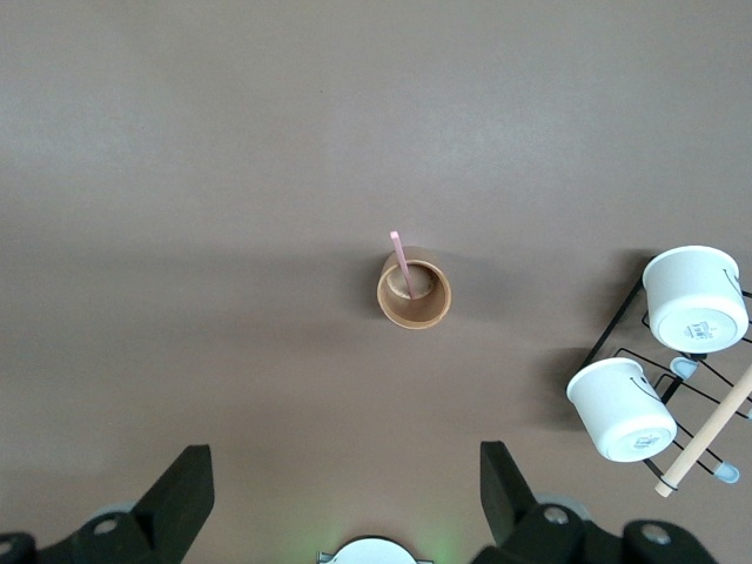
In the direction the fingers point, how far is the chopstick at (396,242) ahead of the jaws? The chopstick at (396,242) is 35.9 cm ahead.
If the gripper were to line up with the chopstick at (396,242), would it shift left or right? Looks like right.
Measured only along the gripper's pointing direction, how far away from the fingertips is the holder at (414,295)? 43.8 cm forward.
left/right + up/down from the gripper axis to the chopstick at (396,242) You'd move 3.4 cm right and 6.5 cm up.
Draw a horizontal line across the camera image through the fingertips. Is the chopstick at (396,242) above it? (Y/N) Y.
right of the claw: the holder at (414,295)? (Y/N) Y
